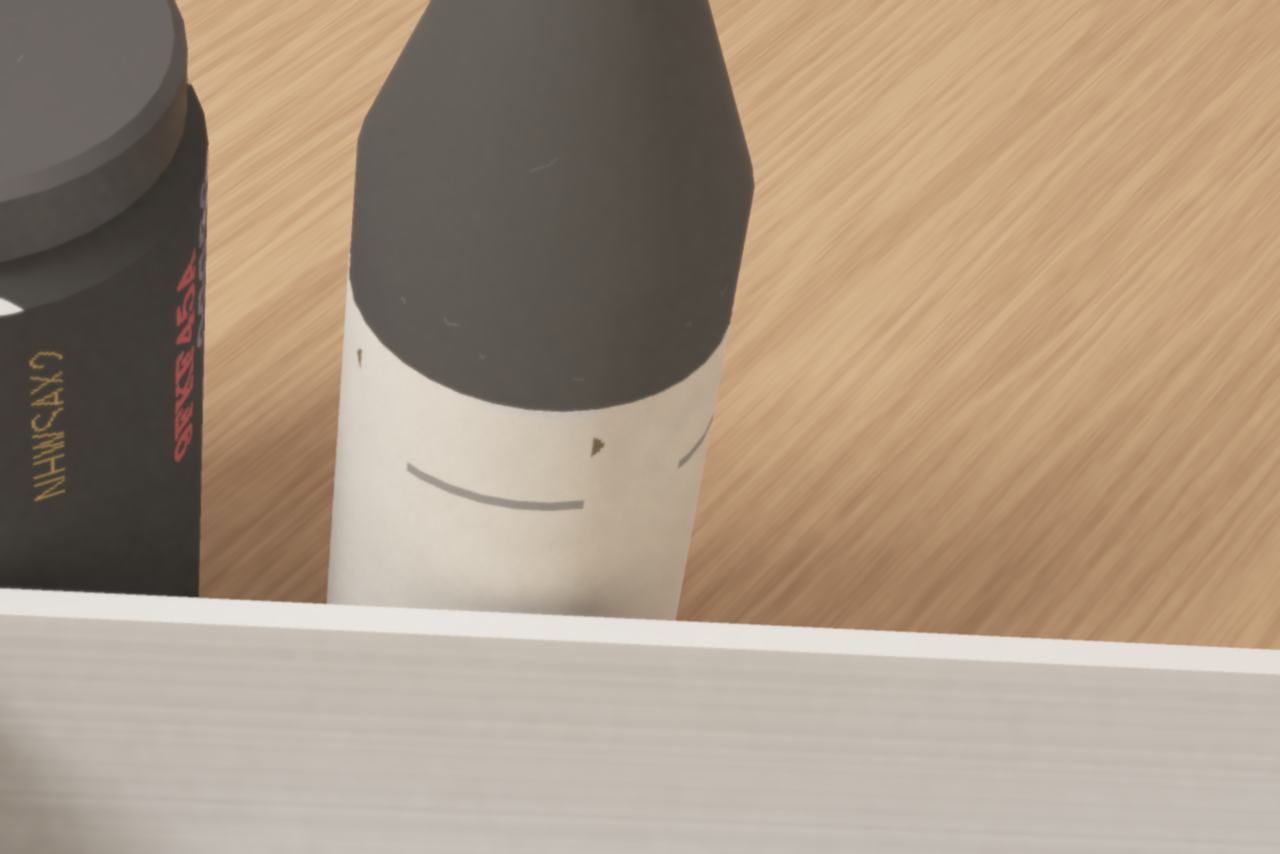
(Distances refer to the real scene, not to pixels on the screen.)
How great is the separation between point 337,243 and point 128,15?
7.62 inches

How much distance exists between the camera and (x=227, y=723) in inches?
18.60

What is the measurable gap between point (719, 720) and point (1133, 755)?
6.9 centimetres

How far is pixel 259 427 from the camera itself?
59.5cm

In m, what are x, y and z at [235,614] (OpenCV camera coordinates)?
(-0.062, 0.029, 0.458)

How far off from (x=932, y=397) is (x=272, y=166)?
0.15 metres

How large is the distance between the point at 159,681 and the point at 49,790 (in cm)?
3.3

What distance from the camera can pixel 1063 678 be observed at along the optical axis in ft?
1.55

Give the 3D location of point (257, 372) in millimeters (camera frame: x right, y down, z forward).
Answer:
(-78, -11, 606)

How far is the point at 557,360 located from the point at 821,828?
109 mm

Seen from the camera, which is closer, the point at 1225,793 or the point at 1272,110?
the point at 1225,793

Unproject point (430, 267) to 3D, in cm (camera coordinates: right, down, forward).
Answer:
(-3.0, -2.3, 42.8)

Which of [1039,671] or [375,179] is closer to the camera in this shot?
[375,179]

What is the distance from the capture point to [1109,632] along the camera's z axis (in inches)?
22.89

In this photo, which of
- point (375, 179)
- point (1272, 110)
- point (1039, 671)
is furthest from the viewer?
point (1272, 110)

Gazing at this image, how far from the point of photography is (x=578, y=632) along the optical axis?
464mm

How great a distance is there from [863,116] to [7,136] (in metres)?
0.31

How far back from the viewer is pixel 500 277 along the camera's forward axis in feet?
1.39

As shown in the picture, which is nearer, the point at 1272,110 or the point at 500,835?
the point at 500,835

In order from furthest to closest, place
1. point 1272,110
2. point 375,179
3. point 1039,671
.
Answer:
point 1272,110
point 1039,671
point 375,179

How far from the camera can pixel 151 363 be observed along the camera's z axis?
455 millimetres

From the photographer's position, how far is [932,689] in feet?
1.55

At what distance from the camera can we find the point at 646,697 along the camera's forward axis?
0.47m
